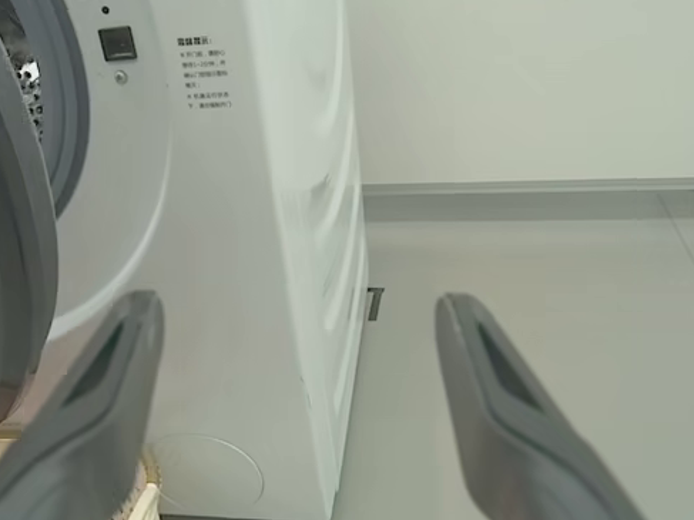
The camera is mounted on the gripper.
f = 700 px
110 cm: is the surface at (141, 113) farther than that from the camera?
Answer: no
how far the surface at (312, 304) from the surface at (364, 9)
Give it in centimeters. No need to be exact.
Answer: about 59 cm
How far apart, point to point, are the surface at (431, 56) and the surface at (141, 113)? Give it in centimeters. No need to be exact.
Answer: about 66 cm
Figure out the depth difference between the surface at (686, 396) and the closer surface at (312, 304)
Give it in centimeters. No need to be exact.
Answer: about 21 cm
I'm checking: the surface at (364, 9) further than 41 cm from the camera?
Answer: yes
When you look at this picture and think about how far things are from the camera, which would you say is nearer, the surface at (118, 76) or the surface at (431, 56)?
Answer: the surface at (118, 76)
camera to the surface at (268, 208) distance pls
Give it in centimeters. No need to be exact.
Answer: about 47 cm
